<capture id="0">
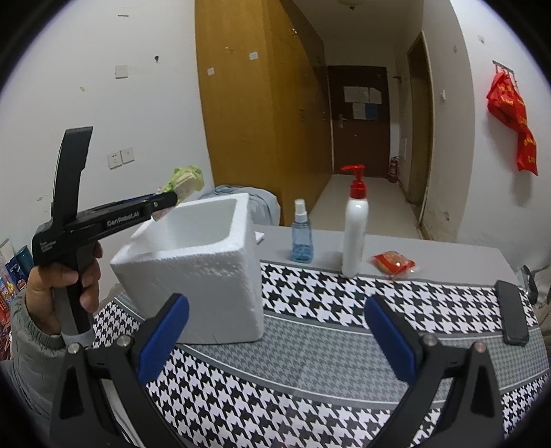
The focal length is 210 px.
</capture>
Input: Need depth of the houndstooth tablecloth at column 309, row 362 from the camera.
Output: 0.240 meters, roughly.
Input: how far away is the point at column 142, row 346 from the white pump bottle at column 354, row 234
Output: Around 0.324 meters.
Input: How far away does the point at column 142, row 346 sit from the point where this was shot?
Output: Its depth is about 0.062 meters.
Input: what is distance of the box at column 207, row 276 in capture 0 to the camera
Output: The depth is 0.210 meters.
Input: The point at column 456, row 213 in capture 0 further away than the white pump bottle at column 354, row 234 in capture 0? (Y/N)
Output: Y
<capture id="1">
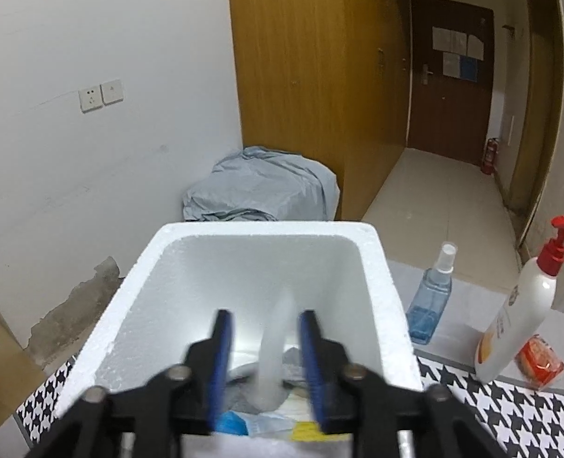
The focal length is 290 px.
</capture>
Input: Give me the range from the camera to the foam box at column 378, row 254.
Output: About 0.185 meters from the camera.
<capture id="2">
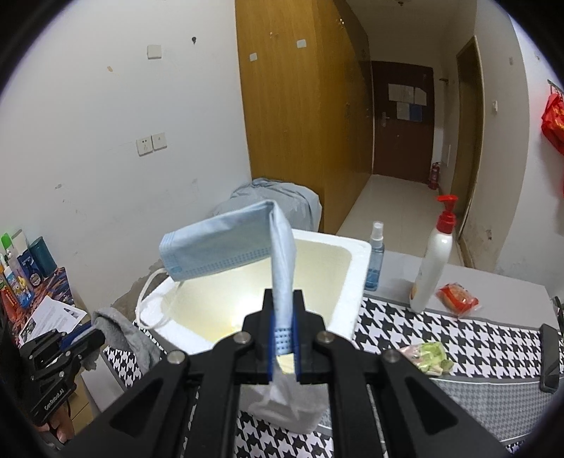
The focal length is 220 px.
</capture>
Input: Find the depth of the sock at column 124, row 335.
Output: Around 0.162 meters.
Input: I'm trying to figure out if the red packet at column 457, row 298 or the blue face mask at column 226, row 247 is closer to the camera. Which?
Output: The blue face mask, I think.
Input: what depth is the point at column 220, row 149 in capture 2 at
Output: Depth: 1.291 meters.
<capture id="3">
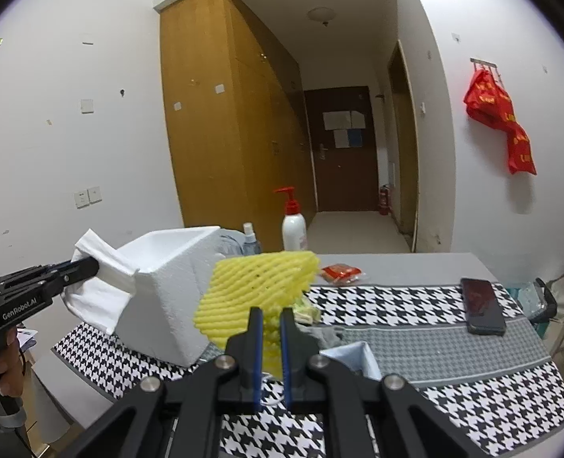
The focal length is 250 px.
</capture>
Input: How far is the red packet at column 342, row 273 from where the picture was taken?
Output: It's 0.475 meters away.
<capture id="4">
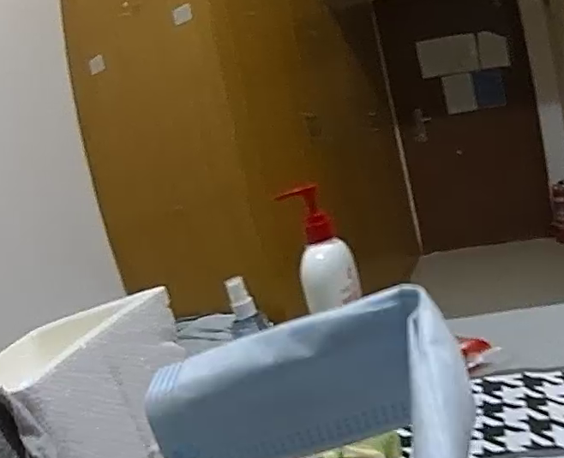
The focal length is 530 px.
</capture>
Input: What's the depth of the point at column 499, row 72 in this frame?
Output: 3.557 meters or so.
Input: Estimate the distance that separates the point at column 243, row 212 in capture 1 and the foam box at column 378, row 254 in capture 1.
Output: My estimate is 0.928 meters.
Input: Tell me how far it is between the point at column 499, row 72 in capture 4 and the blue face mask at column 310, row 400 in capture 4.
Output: Around 3.942 meters.
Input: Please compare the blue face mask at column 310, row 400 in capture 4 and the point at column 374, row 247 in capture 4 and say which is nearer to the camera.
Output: The blue face mask at column 310, row 400 in capture 4 is closest.
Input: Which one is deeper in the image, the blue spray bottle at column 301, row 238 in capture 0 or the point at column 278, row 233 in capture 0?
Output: Farther: the point at column 278, row 233 in capture 0
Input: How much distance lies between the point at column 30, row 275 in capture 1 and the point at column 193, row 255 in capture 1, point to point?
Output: They're about 0.941 meters apart.
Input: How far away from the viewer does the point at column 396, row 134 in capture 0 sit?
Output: The depth is 2.907 meters.
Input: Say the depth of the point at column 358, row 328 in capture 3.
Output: About 0.345 meters.
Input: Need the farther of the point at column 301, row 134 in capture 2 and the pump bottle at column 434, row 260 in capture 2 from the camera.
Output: I think the point at column 301, row 134 in capture 2.
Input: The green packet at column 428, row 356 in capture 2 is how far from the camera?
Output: Close to 0.209 meters.
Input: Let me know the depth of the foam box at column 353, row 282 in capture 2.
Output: About 0.171 meters from the camera.
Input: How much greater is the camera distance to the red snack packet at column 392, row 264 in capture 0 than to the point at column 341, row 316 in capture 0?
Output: Approximately 0.053 meters.
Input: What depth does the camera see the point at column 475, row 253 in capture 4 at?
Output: Approximately 3.667 meters.
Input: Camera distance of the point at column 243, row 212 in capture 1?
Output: Roughly 1.085 meters from the viewpoint.
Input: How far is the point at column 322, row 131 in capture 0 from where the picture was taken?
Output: 2.642 meters from the camera.
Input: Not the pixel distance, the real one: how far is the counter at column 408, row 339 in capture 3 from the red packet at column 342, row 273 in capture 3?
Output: Looks like 0.201 meters.
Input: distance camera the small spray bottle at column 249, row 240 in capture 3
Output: 0.527 meters.
